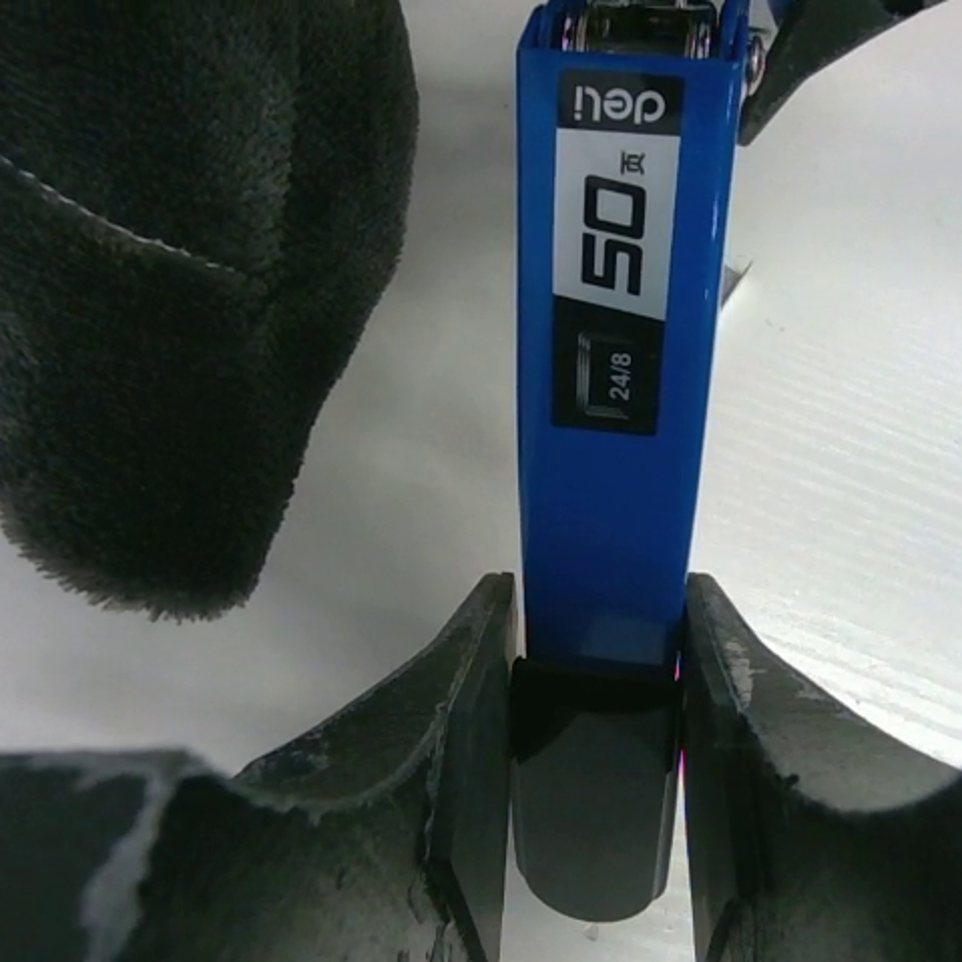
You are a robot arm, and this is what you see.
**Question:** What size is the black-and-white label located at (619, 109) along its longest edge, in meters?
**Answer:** Approx. 0.043 meters

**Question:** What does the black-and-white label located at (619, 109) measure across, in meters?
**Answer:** Approx. 0.014 meters

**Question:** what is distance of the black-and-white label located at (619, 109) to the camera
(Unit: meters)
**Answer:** Approx. 0.096 meters

